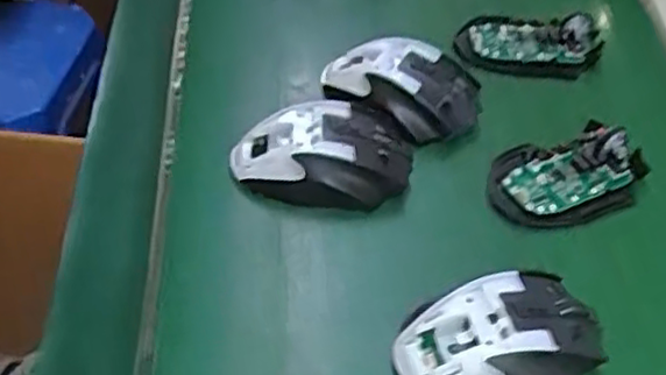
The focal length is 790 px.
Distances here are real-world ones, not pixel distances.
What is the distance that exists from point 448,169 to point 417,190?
0.102 feet

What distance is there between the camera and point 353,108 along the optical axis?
540 mm

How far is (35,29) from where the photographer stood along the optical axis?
1.070 m

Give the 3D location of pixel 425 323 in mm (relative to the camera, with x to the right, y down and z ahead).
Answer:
(51, 75, 433)

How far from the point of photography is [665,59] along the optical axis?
65.3cm

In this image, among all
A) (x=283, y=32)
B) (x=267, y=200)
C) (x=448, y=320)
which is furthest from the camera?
(x=283, y=32)

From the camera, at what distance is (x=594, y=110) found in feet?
1.966

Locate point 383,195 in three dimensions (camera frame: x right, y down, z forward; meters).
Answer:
(0.034, 0.006, 0.528)

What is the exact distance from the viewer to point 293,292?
0.474 m

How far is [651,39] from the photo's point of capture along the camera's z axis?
67.7cm

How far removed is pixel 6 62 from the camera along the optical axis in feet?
3.529

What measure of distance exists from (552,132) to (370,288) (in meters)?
0.194

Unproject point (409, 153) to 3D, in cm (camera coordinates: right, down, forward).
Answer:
(5.2, -2.3, 54.5)

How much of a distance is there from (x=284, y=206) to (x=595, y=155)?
219mm

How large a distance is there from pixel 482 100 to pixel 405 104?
2.31 inches

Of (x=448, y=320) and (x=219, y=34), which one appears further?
(x=219, y=34)

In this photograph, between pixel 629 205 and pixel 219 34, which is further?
pixel 219 34

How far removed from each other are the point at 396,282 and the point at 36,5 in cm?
80.2

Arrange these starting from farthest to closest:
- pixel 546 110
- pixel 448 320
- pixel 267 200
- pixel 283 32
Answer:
pixel 283 32 → pixel 546 110 → pixel 267 200 → pixel 448 320

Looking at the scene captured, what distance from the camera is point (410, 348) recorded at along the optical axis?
1.404ft

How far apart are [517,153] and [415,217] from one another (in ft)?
0.318

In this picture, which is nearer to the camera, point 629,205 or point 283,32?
point 629,205

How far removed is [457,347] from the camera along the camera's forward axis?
0.422 meters
